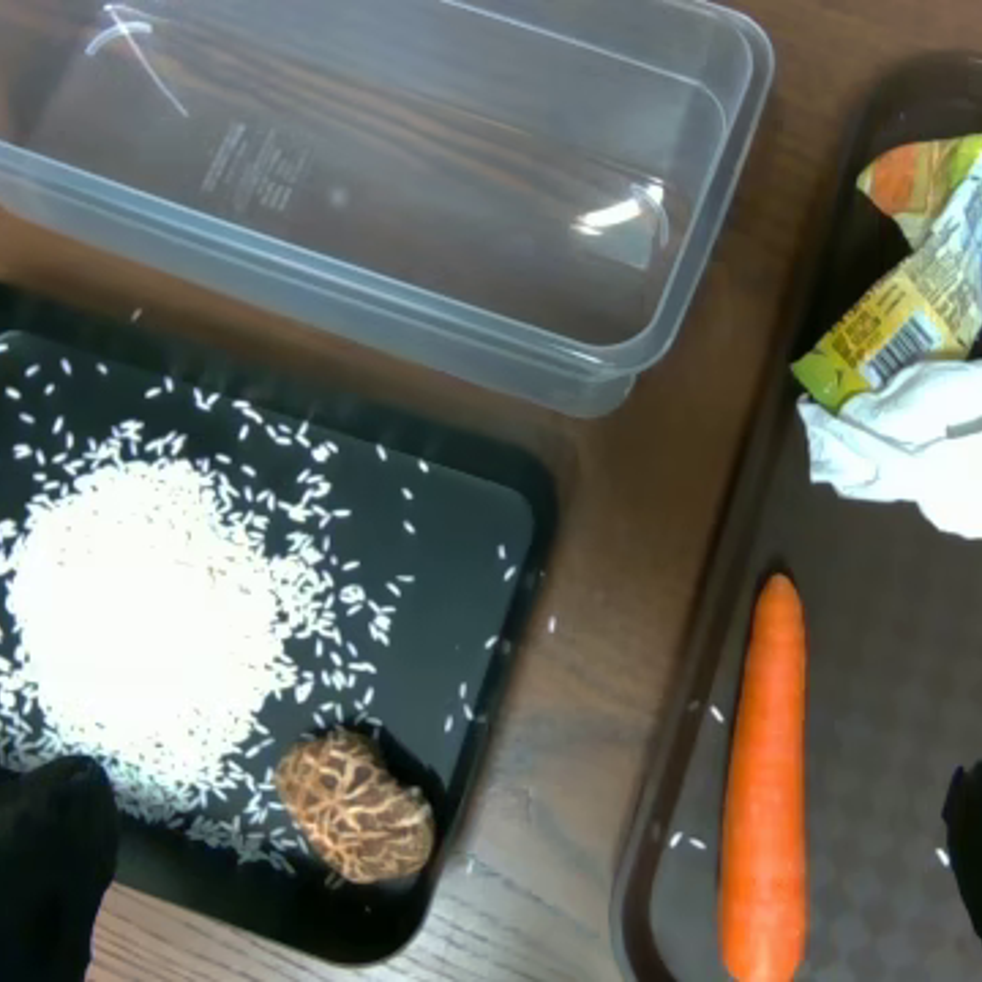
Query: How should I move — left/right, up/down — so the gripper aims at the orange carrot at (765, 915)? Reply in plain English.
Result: It needs 7.7 centimetres right and 18.9 centimetres down.
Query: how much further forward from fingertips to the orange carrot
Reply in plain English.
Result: Estimated 13.5 centimetres.
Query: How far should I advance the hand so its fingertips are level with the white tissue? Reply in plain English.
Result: Approximately 23.0 centimetres.
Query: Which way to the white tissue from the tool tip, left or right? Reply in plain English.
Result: right
